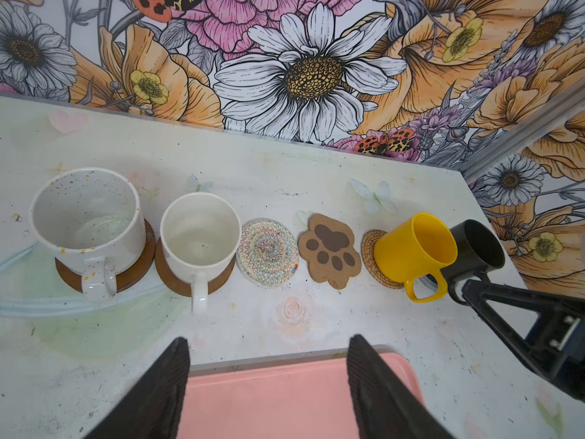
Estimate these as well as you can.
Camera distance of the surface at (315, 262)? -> The depth is 41.0cm.
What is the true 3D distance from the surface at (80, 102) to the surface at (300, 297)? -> Roughly 49.7cm in a straight line.
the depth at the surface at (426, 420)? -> Somewhere near 6.3cm.
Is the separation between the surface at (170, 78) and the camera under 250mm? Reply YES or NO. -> NO
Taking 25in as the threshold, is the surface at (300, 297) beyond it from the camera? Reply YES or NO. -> NO
